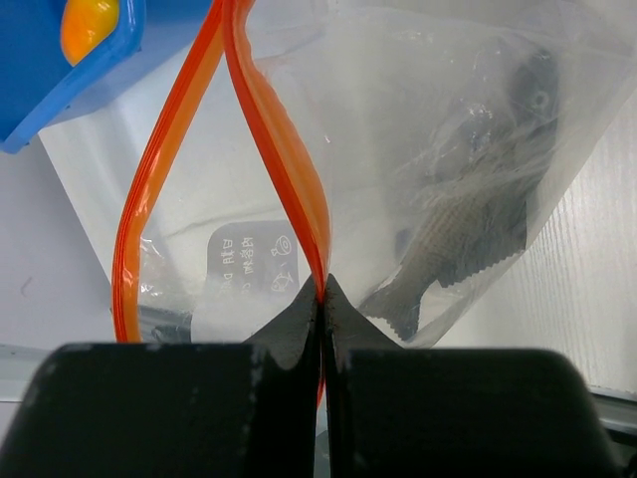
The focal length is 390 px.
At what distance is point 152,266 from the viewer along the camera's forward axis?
0.595 m

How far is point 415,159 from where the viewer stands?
328 mm

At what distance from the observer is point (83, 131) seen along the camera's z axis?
589 millimetres

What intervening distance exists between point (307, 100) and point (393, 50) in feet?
0.308

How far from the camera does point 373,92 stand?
0.323 m

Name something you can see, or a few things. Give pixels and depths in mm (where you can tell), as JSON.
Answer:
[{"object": "zipper", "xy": [279, 149]}, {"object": "bag", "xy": [418, 119], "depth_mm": 314}]

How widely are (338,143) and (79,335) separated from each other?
0.728 m

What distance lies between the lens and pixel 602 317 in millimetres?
278

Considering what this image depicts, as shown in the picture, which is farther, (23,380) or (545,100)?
(23,380)

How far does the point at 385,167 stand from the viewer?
13.61 inches

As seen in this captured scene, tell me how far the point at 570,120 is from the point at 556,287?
120mm

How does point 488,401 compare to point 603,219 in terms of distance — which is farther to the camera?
point 603,219

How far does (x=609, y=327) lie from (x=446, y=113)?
0.650ft

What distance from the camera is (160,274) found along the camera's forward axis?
59.6 centimetres

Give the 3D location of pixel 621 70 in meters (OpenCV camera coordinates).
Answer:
(0.173, -0.090, 0.223)

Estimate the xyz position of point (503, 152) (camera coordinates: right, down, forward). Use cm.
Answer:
(13.2, -5.5, 28.2)

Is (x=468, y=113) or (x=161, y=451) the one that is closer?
(x=161, y=451)

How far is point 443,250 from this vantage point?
336 mm
